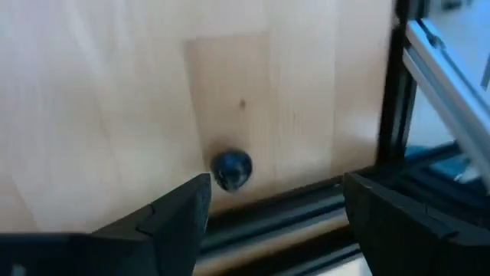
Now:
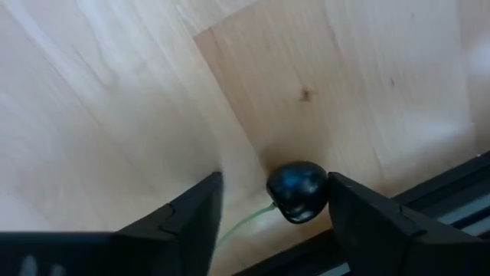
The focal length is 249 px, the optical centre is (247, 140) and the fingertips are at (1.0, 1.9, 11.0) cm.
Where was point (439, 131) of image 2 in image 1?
[312, 157]
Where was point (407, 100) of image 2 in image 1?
[299, 131]
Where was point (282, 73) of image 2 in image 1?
[232, 87]
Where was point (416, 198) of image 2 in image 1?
[291, 195]
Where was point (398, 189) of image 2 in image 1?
[282, 188]
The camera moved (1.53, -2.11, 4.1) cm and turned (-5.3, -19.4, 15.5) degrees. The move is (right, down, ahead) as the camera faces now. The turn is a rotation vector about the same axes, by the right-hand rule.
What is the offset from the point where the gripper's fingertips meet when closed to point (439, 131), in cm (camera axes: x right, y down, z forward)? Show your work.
Match in image 1: (312, 157)
Lens distortion: small
With the camera's turn undone = (312, 157) rotated by (5.3, 19.4, -15.5) degrees = (414, 101)
Parallax in y = 101 - 131 = -30 px
Pixels from centre = 101 - 140 = -39 px
Depth = (focal length * move down - pixels from centre * move ahead) / parallax = (249 * (-2.11) - (-39) * 4.1) / (-30) = (-525.39 - (-159.9)) / (-30) = -365.49 / (-30) = 12.2 cm
Right of the camera = (x - centre x) * depth / focal length = (439 - 247) * 12.2 / 249 = 9.4 cm
Down from the camera = (y - centre y) * depth / focal length = (131 - 140) * 12.2 / 249 = -0.4 cm
Offset = (right, down, depth) - fingertips = (9.4, -0.4, 12.2) - (1.0, 1.9, 11.0) = (8.4, -2.3, 1.2) cm
Is that point where the fingertips would close? no
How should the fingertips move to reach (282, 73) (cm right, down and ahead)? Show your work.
Match in image 1: (232, 87)
Lens distortion: small
With the camera's turn undone = (232, 87) rotated by (5.3, 19.4, -15.5) degrees = (300, 55)
Parallax in x = 300 - 282 = 18 px
Pixels from centre = 300 - 247 = 53 px
Depth = (focal length * move right - pixels from centre * move ahead) / parallax = (249 * 1.53 - 53 * 4.1) / 18 = (380.97 - 217.3) / 18 = 163.67 / 18 = 9.1 cm
Right of the camera = (x - centre x) * depth / focal length = (282 - 247) * 9.1 / 249 = 1.3 cm
Down from the camera = (y - centre y) * depth / focal length = (73 - 140) * 9.1 / 249 = -2.4 cm
Offset = (right, down, depth) - fingertips = (1.3, -2.4, 9.1) - (1.0, 1.9, 11.0) = (0.3, -4.3, -1.9) cm
Is that point where the fingertips would close? no
